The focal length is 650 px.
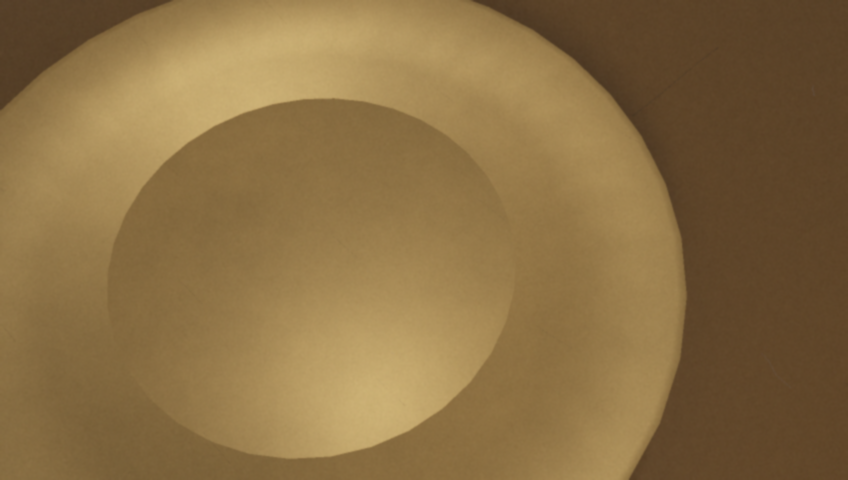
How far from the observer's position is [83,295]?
23.3 centimetres

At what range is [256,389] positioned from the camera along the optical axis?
0.722 ft

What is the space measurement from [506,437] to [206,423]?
0.098 metres

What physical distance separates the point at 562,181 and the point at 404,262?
0.070m

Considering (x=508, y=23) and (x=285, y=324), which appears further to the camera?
(x=508, y=23)

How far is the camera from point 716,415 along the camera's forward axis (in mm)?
224

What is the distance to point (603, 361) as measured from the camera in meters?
0.215

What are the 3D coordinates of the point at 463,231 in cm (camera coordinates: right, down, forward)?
(1.5, -0.3, 25.3)

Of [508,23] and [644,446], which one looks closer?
[644,446]

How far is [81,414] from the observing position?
0.686ft

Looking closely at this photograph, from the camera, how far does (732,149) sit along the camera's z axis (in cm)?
28.1

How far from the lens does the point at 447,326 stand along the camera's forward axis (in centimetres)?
23.3

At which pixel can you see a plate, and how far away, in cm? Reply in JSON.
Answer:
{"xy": [330, 253], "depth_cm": 24.7}

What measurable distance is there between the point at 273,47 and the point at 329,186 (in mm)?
74

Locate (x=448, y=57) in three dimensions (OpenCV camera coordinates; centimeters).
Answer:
(1.1, -8.0, 28.5)

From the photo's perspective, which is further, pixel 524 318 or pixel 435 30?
pixel 435 30

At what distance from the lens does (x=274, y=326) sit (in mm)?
232

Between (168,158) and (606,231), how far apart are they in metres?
0.176
